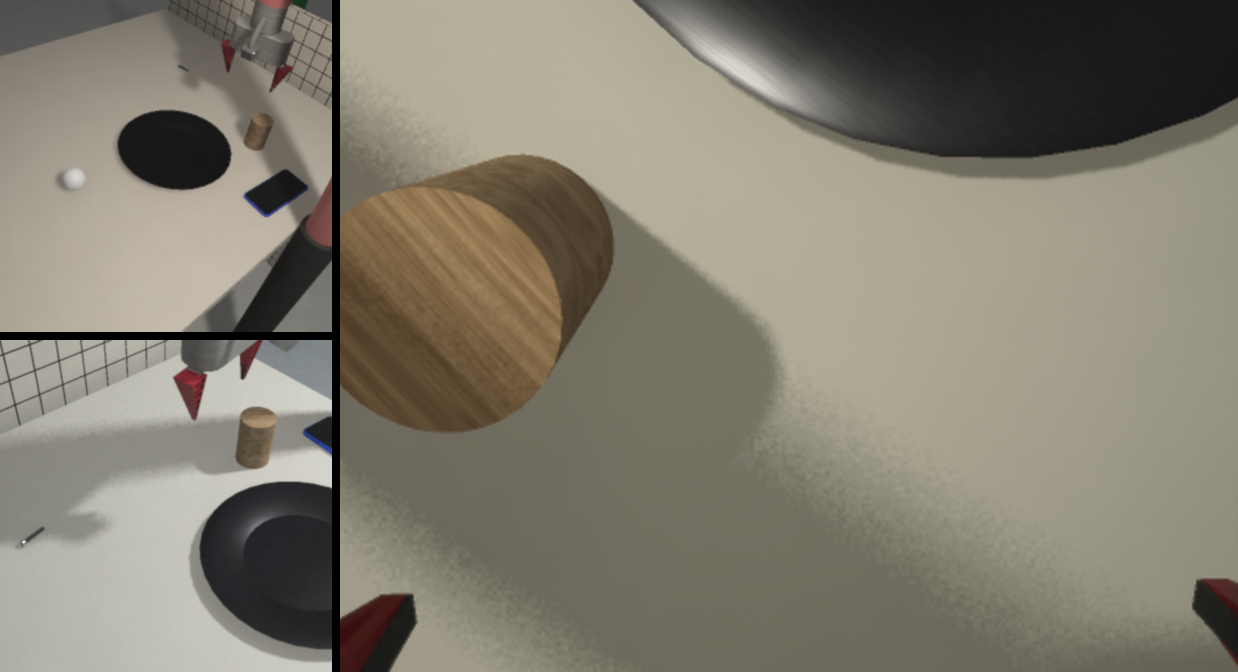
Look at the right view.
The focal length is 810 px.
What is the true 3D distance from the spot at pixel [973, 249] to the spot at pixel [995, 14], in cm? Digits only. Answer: 6.5
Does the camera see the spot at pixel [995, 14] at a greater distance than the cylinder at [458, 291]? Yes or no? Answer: Yes.
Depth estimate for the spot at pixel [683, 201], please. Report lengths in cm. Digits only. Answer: 23.1
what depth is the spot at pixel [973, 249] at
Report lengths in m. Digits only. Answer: 0.242
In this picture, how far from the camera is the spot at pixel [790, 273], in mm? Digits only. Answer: 240
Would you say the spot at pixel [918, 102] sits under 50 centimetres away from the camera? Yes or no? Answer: Yes.
